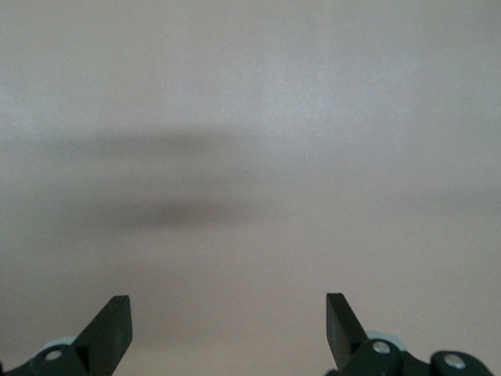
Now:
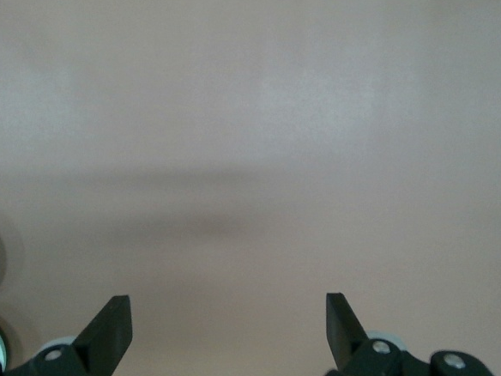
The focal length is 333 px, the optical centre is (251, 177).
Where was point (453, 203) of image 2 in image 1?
[498, 264]
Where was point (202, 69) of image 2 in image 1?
[179, 98]
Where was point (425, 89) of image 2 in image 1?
[469, 125]
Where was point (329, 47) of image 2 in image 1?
[350, 70]
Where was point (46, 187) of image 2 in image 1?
out of view
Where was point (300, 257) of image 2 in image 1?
[310, 335]
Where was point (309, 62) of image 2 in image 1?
[323, 89]
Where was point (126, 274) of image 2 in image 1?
hidden
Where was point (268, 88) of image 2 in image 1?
[268, 125]
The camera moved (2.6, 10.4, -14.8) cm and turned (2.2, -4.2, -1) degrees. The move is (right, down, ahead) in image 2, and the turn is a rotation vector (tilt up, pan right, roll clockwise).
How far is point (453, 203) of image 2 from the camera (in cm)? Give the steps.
In image 1: (498, 264)
Lens distortion: small
With the camera's turn undone = (498, 264) rotated by (-2.2, 4.2, 1) degrees = (539, 288)
Parallax in x = 539 - 453 = 86 px
Pixels from centre = 539 - 251 = 288 px
Depth = (focal length * move right - pixels from centre * move ahead) / parallax = (333 * 2.6 - 288 * (-14.8)) / 86 = (865.8 - (-4262.4)) / 86 = 5128.2 / 86 = 59.6 cm
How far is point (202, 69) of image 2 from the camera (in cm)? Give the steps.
In image 1: (179, 98)
Lens distortion: small
With the camera's turn undone = (179, 98) rotated by (-2.2, 4.2, 1) degrees = (206, 111)
Parallax in y = 111 - 69 = 42 px
Pixels from centre = 111 - 177 = -66 px
Depth = (focal length * move down - pixels from centre * move ahead) / parallax = (333 * 10.4 - (-66) * (-14.8)) / 42 = (3463.2 - 976.8) / 42 = 2486.4 / 42 = 59.2 cm
